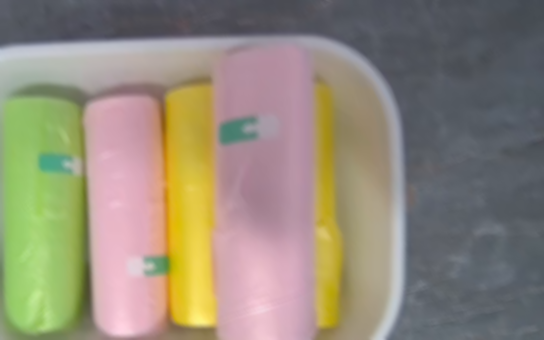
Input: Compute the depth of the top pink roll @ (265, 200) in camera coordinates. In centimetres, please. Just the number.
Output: 18.8
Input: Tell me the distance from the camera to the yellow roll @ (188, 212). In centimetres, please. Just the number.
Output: 21.8
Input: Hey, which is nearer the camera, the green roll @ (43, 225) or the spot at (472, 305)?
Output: green roll @ (43, 225)
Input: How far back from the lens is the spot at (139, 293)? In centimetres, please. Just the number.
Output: 20.3
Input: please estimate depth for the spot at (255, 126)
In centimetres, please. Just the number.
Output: 19.3
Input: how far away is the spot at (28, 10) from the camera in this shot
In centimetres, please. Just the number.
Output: 26.3
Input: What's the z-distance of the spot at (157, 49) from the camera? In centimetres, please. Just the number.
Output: 21.0
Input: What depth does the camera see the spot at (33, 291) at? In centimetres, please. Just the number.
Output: 19.4
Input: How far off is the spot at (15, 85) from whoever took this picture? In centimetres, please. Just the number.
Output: 21.2
